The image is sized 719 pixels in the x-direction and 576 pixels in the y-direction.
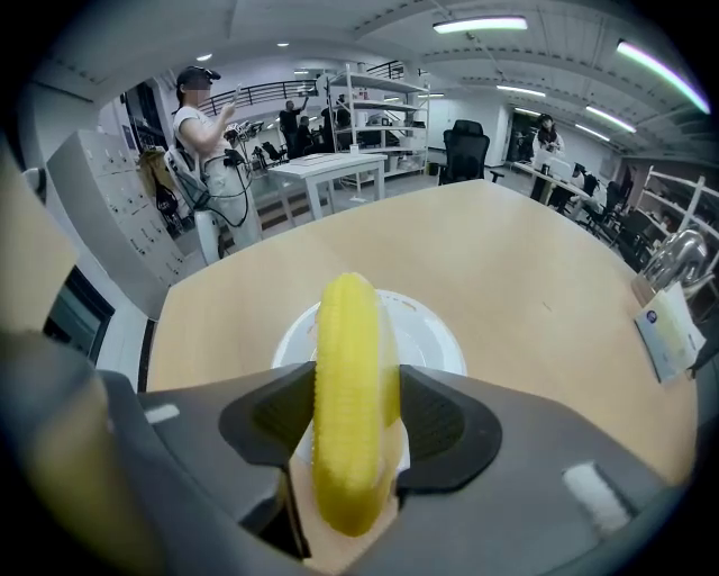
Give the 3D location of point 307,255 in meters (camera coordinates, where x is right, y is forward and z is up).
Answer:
(-0.081, 0.253, 0.038)

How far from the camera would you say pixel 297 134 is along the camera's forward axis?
283.8cm

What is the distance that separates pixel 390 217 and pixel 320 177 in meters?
0.68

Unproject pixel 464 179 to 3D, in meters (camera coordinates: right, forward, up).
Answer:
(1.185, 1.582, 1.149)

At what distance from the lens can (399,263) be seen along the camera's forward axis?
226 mm

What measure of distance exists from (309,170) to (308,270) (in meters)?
0.79

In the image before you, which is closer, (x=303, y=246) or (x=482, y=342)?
(x=482, y=342)

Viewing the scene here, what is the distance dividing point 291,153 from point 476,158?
3.45 metres

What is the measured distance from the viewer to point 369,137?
2.90 m

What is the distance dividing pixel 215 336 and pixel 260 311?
0.07 m

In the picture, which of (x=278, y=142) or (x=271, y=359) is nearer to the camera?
(x=271, y=359)

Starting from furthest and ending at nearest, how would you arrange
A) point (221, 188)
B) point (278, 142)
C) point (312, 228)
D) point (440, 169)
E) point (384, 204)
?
1. point (278, 142)
2. point (440, 169)
3. point (221, 188)
4. point (384, 204)
5. point (312, 228)

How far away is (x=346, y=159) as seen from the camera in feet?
3.00

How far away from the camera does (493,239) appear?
254 millimetres

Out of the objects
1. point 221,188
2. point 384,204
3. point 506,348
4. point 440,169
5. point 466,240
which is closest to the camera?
point 506,348

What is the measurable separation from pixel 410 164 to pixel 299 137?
242.4 centimetres

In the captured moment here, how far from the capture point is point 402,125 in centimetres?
249.5

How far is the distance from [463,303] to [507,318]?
0.178ft

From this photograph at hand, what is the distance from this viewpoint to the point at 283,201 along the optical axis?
1.41m

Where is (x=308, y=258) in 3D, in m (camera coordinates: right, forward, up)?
(-0.078, 0.249, 0.034)

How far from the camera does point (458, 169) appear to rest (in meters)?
1.53

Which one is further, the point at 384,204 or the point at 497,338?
the point at 384,204

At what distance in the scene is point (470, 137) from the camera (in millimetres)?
1290
